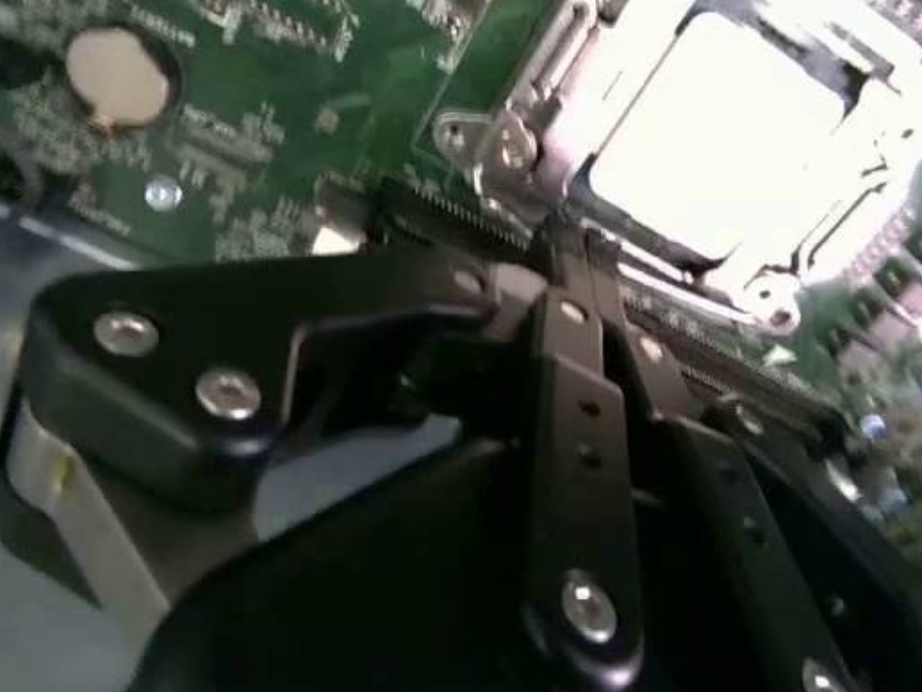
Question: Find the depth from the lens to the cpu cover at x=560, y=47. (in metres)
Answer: Approx. 0.140 m.

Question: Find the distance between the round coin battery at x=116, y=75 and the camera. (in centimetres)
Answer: Approx. 14.4 cm.

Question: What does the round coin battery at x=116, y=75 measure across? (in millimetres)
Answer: Approx. 21 mm.

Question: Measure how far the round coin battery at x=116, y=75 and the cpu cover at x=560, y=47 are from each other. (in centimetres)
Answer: Approx. 9.1 cm.

